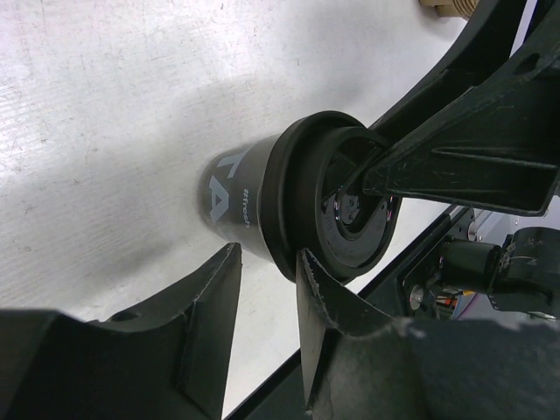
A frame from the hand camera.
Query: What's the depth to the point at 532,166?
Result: 14.8 cm.
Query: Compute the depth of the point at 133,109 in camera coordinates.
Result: 19.6 cm.
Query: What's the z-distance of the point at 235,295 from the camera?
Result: 13.3 cm.
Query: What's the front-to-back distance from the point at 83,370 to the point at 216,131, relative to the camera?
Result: 19.4 cm.
